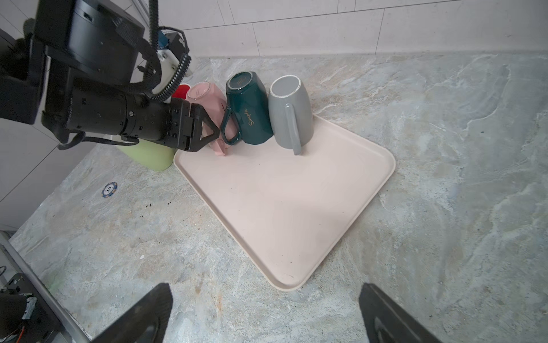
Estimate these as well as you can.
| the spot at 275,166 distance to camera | 372 mm |
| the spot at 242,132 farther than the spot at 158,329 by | 317 mm |
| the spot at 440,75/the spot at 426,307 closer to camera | the spot at 426,307 |
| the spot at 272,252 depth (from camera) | 297 mm |
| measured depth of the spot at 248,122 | 368 mm |
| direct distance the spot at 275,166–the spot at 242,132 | 100 mm |
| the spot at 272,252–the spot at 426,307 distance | 196 mm |
